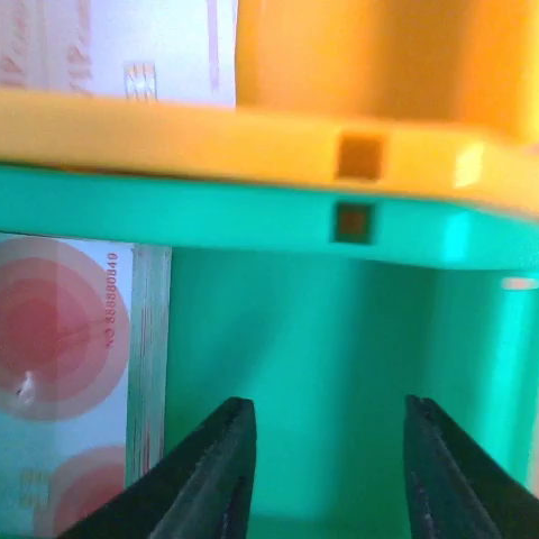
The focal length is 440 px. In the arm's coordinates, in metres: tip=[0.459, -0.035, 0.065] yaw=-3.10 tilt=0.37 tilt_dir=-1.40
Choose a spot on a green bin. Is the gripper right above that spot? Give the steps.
Green bin: at (486, 338)
Going straight down, the gripper lands at: (338, 355)
Offset right in the image ≈ 0.037 m
Offset up in the image ≈ 0.016 m
Image right, in the arm's axes = (cos(yaw), sin(yaw)) = (cos(-3.10), sin(-3.10)) = (-0.999, -0.042)
Image up, in the arm's axes = (-sin(yaw), cos(yaw)) = (0.042, -0.999)
Move = offset right · image right + offset up · image up = 0.037 · (-0.999, -0.042) + 0.016 · (0.042, -0.999) = (-0.036, -0.018) m
New position = tip + move = (0.459, -0.035) + (-0.036, -0.018) = (0.423, -0.053) m
Length of the move = √((-0.036)² + (-0.018)²) = 0.040 m
Lined up (within 0.02 m)? 0.040 ≥ 0.02, so no
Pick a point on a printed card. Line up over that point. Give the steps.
Printed card: at (49, 381)
Going straight down, the gripper lands at: (338, 355)
Offset right in the image ≈ -0.077 m
Offset up in the image ≈ 0.000 m
Image right, in the arm's axes = (cos(yaw), sin(yaw)) = (cos(-3.10), sin(-3.10)) = (-0.999, -0.042)
Image up, in the arm's axes = (-sin(yaw), cos(yaw)) = (0.042, -0.999)
Move = offset right · image right + offset up · image up = -0.077 · (-0.999, -0.042) + 0.000 · (0.042, -0.999) = (0.077, 0.003) m
New position = tip + move = (0.459, -0.035) + (0.077, 0.003) = (0.536, -0.032) m
Length of the move = √(0.077² + 0.003²) = 0.077 m
Already lined up (within 0.02 m)? 0.077 ≥ 0.02, so no
